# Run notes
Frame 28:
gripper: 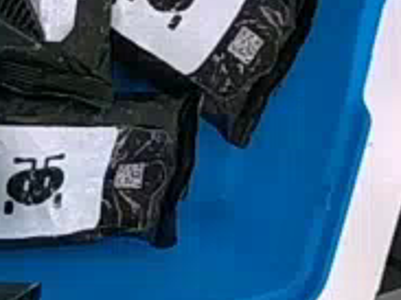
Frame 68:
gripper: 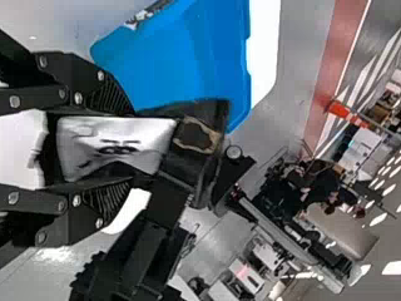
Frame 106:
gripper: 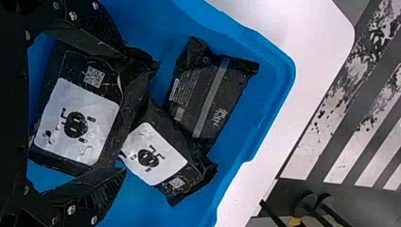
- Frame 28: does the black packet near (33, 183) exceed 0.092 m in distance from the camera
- Yes.
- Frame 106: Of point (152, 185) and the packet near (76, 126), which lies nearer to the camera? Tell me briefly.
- The packet near (76, 126), it seems.
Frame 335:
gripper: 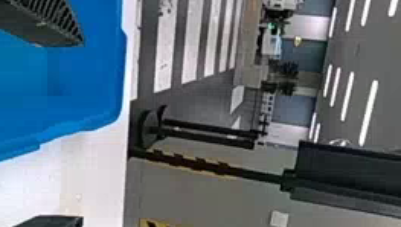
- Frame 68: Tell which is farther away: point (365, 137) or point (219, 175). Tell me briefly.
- Point (365, 137) is further away.
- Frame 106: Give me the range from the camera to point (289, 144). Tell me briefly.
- Point (289, 144) sits about 0.377 m away.
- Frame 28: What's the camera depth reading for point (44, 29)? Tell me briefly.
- Its depth is about 0.170 m.
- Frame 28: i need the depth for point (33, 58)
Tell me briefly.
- Roughly 0.180 m from the viewpoint.
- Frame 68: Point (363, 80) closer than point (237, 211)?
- No.
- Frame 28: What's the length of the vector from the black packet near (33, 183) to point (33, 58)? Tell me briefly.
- 0.053 m
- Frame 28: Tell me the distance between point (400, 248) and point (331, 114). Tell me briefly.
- Close to 1.869 m.
